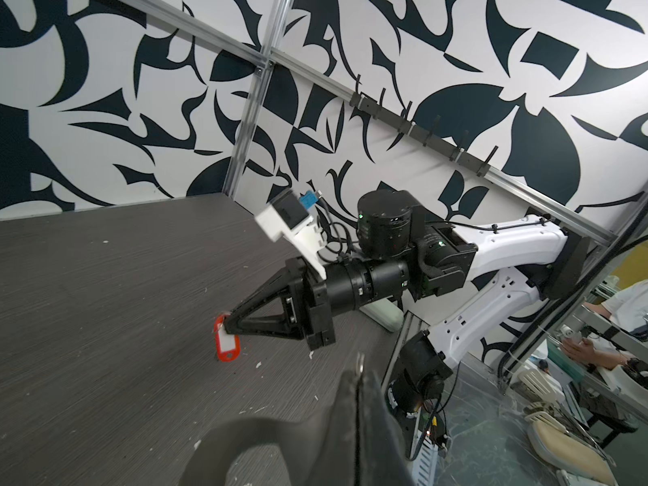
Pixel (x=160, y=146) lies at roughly 744 mm from the camera.
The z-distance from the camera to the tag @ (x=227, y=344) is 294 mm.
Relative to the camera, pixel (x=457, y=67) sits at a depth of 618 mm.
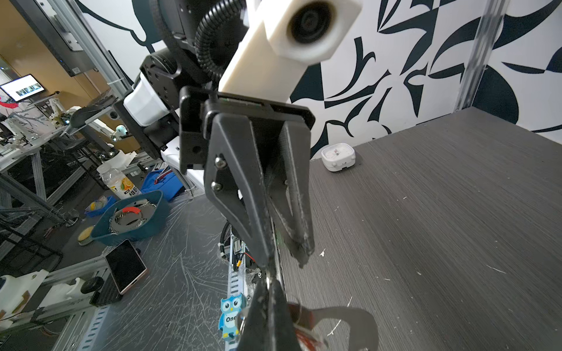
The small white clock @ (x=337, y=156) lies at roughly 606 mm from the camera.
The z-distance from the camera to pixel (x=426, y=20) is 545 mm.
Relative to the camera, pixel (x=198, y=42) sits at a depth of 148 mm.
